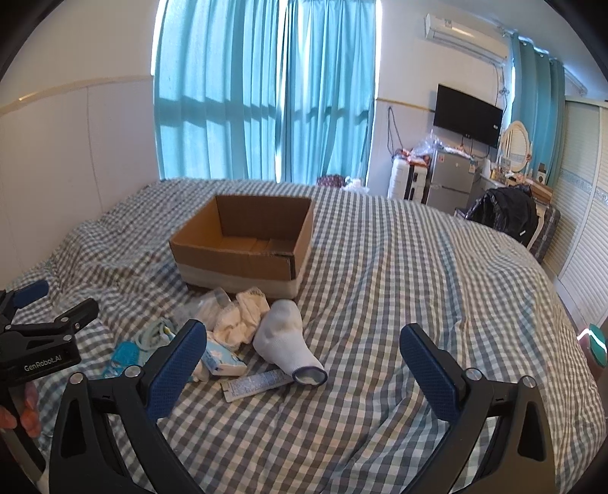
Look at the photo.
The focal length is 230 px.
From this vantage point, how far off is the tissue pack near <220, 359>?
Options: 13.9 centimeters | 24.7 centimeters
24.7 centimeters
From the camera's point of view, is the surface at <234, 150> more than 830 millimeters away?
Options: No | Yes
Yes
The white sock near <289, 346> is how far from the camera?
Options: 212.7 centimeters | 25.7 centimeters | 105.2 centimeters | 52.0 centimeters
25.7 centimeters
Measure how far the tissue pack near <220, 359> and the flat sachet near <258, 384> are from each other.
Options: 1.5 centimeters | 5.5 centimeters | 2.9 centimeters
5.5 centimeters
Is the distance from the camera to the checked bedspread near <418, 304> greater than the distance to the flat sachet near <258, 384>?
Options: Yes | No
Yes
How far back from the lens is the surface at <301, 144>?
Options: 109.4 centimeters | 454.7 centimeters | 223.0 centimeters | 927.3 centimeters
223.0 centimeters
